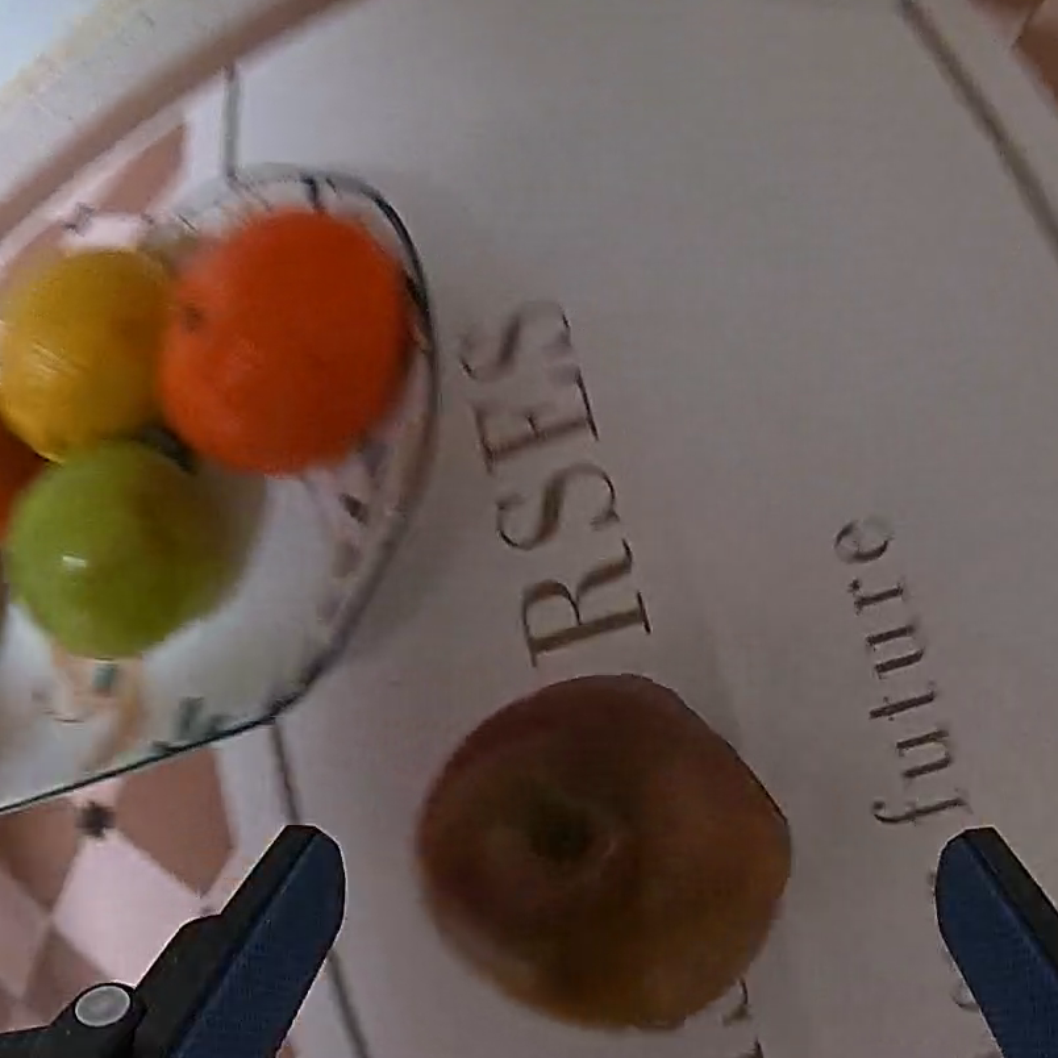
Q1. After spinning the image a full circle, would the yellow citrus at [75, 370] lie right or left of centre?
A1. left

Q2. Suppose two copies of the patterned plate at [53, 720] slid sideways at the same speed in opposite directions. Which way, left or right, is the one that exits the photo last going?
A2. right

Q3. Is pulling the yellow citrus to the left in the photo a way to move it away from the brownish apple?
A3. yes

